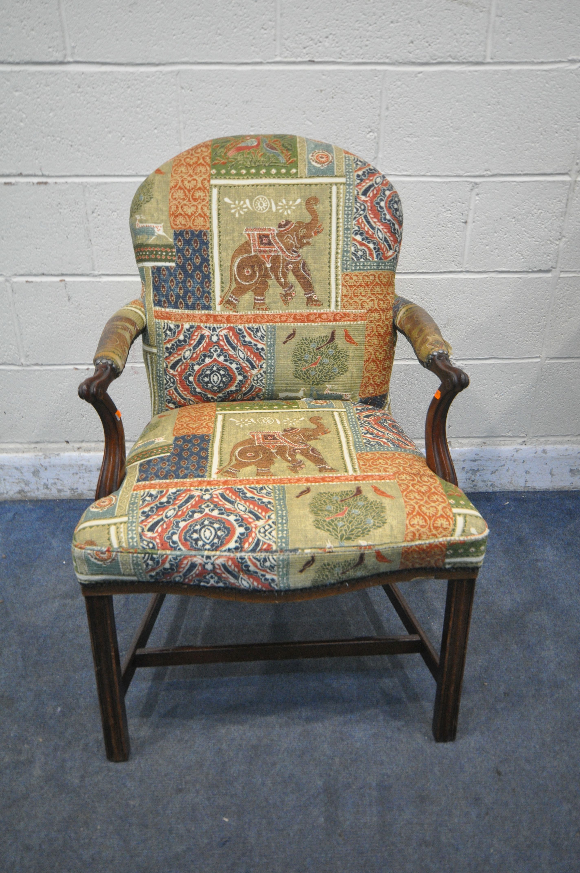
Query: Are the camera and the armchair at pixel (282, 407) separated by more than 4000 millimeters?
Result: no
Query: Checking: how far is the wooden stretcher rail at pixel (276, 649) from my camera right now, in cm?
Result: The camera is 147.5 centimeters from the wooden stretcher rail at pixel (276, 649).
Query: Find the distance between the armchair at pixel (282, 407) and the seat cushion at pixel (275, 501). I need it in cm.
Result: Close to 30.6 centimeters.
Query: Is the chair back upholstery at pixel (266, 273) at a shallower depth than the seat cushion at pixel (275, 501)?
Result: no
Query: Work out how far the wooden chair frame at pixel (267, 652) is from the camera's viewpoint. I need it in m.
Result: That's 1.476 meters.
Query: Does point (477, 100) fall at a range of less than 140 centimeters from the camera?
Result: no
